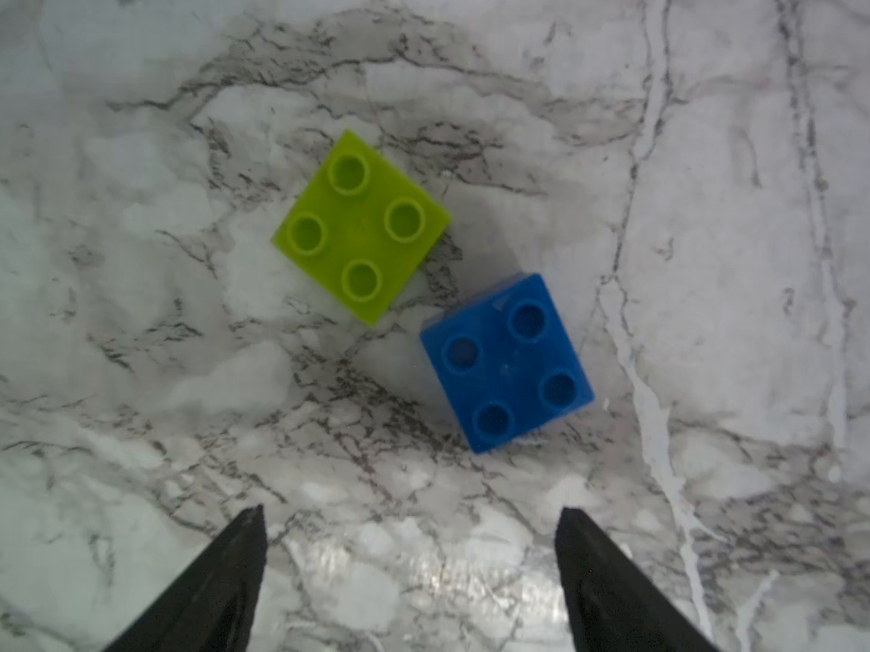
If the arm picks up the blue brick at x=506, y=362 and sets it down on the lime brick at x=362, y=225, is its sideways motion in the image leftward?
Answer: Yes.
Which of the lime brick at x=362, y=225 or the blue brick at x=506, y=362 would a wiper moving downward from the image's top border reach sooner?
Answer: The lime brick.
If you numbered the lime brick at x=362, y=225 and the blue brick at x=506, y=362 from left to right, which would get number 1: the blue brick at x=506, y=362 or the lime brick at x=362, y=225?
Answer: The lime brick.
